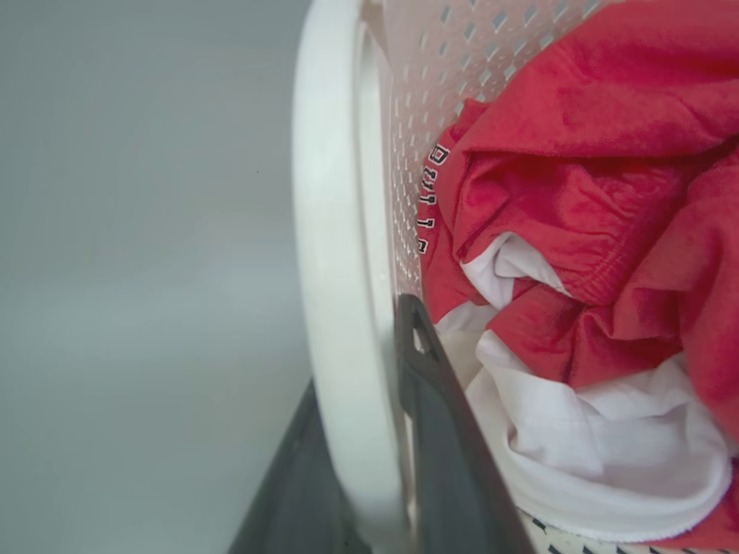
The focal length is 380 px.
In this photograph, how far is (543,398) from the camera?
0.148 m

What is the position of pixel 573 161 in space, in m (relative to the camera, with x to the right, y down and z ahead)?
(0.096, -0.054, 0.175)

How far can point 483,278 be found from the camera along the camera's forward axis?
7.55 inches

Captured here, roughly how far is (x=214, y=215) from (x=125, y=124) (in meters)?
0.123

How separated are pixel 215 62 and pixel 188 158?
3.84 inches

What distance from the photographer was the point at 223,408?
11.42 inches

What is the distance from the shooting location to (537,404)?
5.81 inches

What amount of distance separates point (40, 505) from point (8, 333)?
0.159m

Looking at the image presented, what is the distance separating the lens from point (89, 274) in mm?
351

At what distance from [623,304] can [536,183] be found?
7.0 centimetres

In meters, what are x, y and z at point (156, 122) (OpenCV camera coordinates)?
(-0.202, -0.147, 0.364)

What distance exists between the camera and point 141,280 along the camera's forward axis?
0.347m

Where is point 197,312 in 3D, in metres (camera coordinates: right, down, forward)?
(-0.146, 0.031, 0.321)

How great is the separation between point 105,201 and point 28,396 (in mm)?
195

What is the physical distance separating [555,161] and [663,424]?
0.125 m

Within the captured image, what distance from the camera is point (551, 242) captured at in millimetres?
172

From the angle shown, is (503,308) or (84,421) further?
(84,421)

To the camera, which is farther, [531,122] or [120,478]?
[120,478]

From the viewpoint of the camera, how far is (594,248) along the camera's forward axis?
16.8 cm

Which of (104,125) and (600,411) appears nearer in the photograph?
(600,411)

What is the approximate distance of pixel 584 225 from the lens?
169 mm
